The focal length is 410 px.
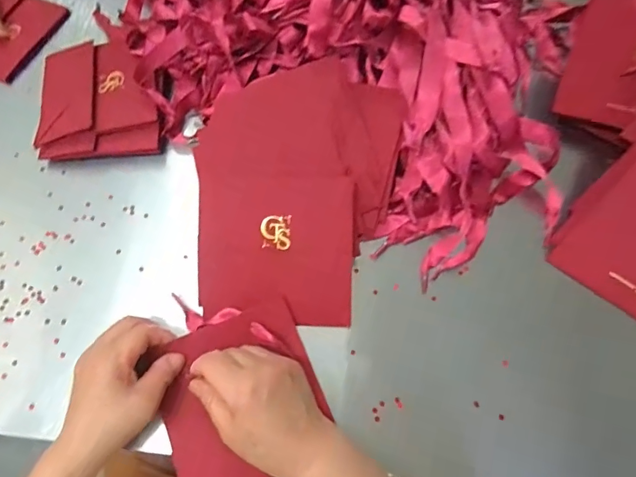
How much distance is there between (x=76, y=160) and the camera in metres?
0.447

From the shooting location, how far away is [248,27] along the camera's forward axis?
1.356 feet

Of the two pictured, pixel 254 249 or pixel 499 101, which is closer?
pixel 254 249

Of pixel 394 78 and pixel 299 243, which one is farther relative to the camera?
pixel 394 78

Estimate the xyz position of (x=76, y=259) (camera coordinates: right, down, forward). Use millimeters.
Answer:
(-256, 22, 406)

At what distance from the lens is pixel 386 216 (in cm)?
42.9

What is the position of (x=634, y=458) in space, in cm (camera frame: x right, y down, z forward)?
(38.9, 27.4, 55.7)

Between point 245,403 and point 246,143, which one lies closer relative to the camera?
point 245,403

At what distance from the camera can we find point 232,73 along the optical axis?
0.458 meters

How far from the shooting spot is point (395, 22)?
42.1 cm

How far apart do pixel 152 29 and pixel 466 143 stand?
0.375 m

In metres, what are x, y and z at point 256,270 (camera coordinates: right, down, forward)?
(-0.060, 0.031, 0.382)

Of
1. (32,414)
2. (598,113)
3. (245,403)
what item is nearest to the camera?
(245,403)

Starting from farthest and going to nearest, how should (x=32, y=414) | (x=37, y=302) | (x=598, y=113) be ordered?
1. (x=598, y=113)
2. (x=37, y=302)
3. (x=32, y=414)

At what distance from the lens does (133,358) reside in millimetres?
321

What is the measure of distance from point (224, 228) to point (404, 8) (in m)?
0.282

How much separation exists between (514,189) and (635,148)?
0.102 m

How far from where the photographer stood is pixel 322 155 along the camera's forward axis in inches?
15.29

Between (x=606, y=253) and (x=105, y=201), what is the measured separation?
50.2 centimetres

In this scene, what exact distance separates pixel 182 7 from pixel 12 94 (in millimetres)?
244

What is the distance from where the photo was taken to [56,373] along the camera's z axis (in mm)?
360

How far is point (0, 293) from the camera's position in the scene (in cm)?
38.6

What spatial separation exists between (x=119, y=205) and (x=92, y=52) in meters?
0.211
